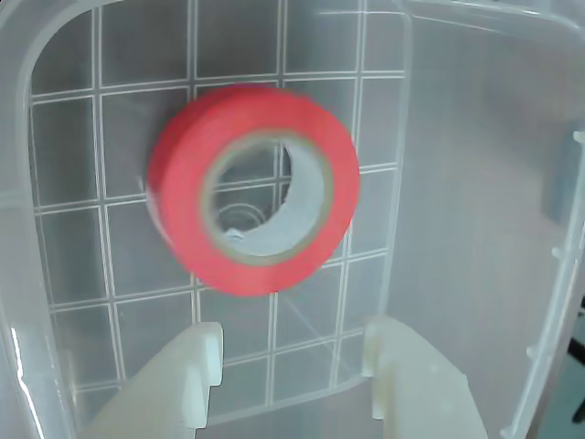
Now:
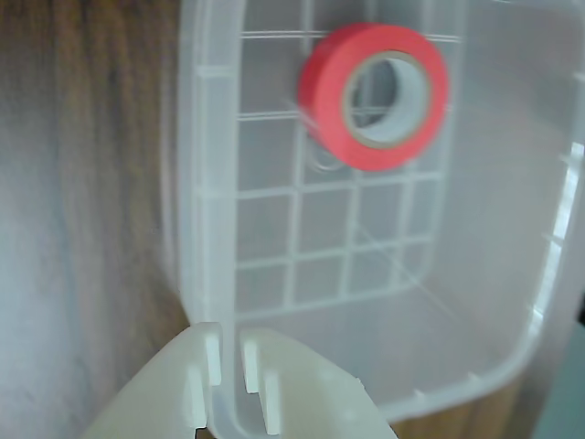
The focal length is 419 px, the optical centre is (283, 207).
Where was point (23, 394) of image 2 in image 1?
out of view
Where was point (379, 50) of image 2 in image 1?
moved
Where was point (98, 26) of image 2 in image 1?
out of view
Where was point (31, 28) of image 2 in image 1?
out of view
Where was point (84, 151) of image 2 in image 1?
out of view
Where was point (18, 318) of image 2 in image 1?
out of view
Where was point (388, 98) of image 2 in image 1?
moved
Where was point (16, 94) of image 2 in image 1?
out of view
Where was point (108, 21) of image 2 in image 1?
out of view
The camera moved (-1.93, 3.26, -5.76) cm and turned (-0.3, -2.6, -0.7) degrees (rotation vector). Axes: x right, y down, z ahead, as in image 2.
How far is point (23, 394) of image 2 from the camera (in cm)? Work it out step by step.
Same point in image 1: out of view, so can't triangulate
Estimated depth ≈ 20.3 cm
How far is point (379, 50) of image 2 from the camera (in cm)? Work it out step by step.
Same point in image 1: it moved, so can't triangulate
Estimated depth ≈ 16.8 cm
